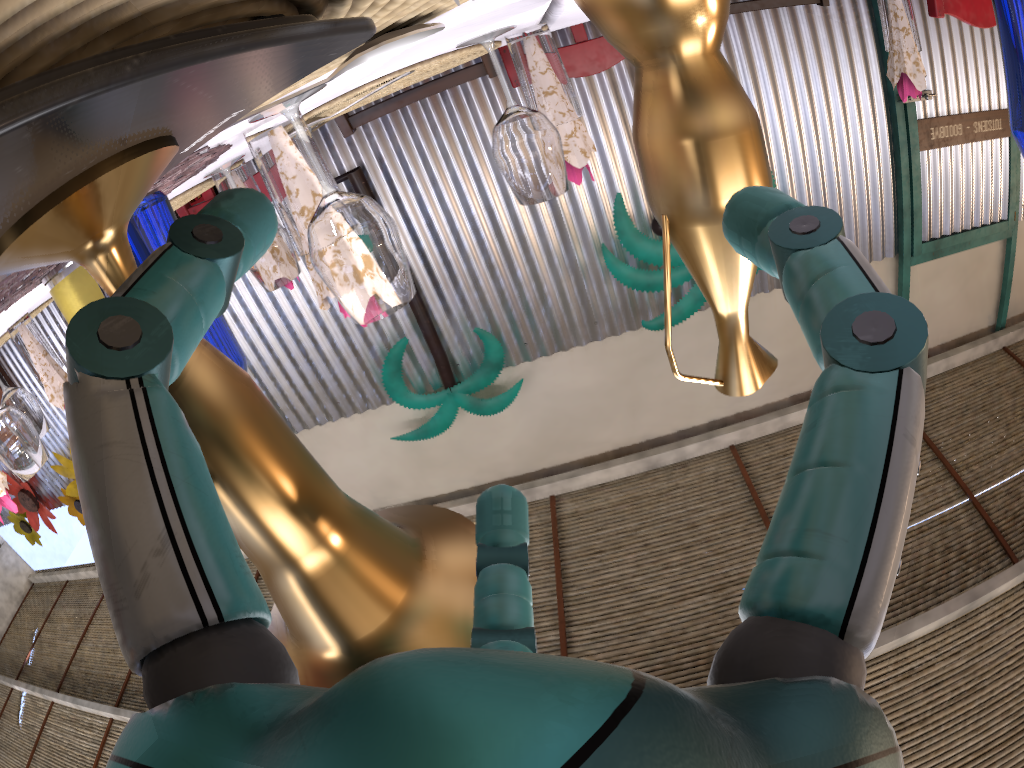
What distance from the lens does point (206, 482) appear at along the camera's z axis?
0.199ft

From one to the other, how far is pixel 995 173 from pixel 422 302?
2.756m

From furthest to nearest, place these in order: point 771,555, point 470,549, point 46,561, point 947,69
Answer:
1. point 46,561
2. point 947,69
3. point 470,549
4. point 771,555

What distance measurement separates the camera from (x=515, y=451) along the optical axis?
251.2 cm

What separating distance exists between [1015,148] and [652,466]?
8.081ft

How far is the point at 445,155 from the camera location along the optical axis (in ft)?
5.707

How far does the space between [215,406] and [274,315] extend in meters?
2.159

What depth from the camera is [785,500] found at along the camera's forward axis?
0.061 m

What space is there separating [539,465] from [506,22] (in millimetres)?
2272

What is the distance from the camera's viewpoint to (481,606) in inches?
5.84

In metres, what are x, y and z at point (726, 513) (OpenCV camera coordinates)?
(0.910, 0.549, 2.048)

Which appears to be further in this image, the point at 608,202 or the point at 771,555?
the point at 608,202

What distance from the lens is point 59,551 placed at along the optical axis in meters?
5.098

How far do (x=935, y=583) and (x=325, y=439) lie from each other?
274.9cm

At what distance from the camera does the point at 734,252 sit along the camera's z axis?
1.235 feet

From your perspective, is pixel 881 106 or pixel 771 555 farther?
pixel 881 106

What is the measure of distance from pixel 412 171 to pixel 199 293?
6.117ft

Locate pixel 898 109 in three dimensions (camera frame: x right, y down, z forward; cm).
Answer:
(154.9, -110.0, 149.0)

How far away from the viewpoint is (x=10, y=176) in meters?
0.062

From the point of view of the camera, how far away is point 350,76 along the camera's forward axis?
391 millimetres

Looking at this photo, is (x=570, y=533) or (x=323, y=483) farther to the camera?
(x=570, y=533)

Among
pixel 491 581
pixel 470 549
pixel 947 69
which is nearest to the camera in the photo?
pixel 491 581

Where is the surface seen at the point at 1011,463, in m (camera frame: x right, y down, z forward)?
(2.194, 0.349, 1.535)
